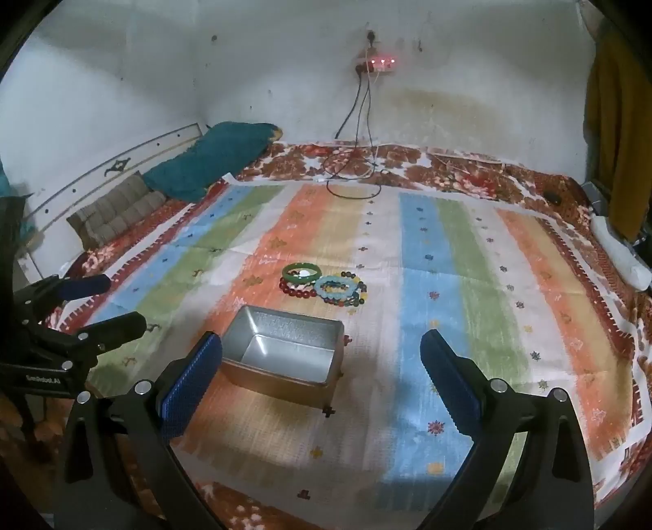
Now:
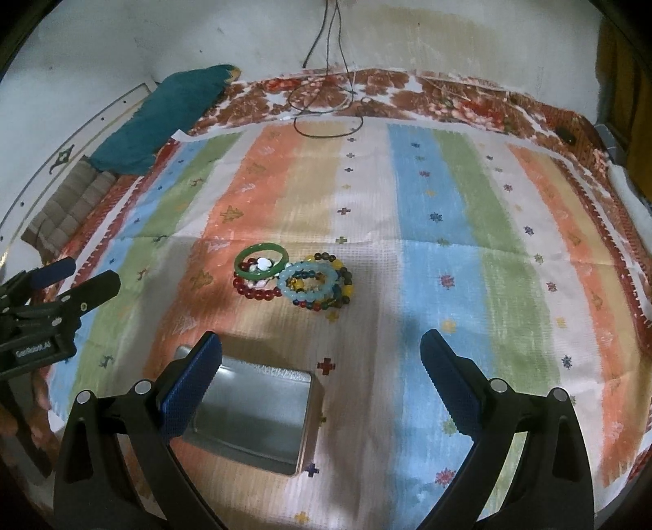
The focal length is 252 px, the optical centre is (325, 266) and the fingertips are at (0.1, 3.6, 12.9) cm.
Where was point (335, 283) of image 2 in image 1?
[354, 291]
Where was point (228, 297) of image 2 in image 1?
[274, 294]
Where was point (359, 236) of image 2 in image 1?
[373, 264]
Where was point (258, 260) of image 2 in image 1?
[300, 272]
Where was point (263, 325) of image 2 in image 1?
[300, 313]
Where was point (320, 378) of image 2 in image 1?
[341, 347]
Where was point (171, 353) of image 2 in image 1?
[223, 325]
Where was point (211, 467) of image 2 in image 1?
[242, 407]
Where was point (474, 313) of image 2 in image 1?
[454, 317]
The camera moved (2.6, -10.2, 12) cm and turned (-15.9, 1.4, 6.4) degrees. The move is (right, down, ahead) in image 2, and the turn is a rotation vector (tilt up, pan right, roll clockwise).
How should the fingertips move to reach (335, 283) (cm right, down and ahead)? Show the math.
Match in image 1: (354, 291)
Lens distortion: small
Without the rotation = (354, 291) rotated by (15.9, -1.4, -6.4) degrees = (347, 218)
Disparity in y = 218 − 283 = -65 px
Pixels from centre = 218 − 266 = -48 px
Depth = (focal length × move down − pixels from centre × move ahead) / disparity = (252 × (-10.2) − (-48) × 12) / (-65) = (-2570.4 − (-576)) / (-65) = -1994.4 / (-65) = 30.7 cm
Right of the camera = (x − centre x) × depth / focal length = (335 − 325) × 30.7 / 252 = 1.2 cm
Down from the camera = (y − centre y) × depth / focal length = (283 − 266) × 30.7 / 252 = 2.1 cm
Offset = (right, down, depth) − fingertips = (1.2, 2.1, 30.7) − (0.1, 3.6, 12.9) = (1.1, -1.5, 17.8) cm
Between the fingers? no
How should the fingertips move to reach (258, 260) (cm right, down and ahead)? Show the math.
Match in image 1: (300, 272)
Lens distortion: small
Without the rotation = (300, 272) rotated by (15.9, -1.4, -6.4) degrees = (290, 204)
Disparity in y = 204 − 260 = -56 px
Pixels from centre = 204 − 266 = -62 px
Depth = (focal length × move down − pixels from centre × move ahead) / disparity = (252 × (-10.2) − (-62) × 12) / (-56) = (-2570.4 − (-744)) / (-56) = -1826.4 / (-56) = 32.6 cm
Right of the camera = (x − centre x) × depth / focal length = (258 − 325) × 32.6 / 252 = -8.7 cm
Down from the camera = (y − centre y) × depth / focal length = (260 − 266) × 32.6 / 252 = -0.8 cm
Offset = (right, down, depth) − fingertips = (-8.7, -0.8, 32.6) − (0.1, 3.6, 12.9) = (-8.8, -4.4, 19.7) cm
Between the fingers? no
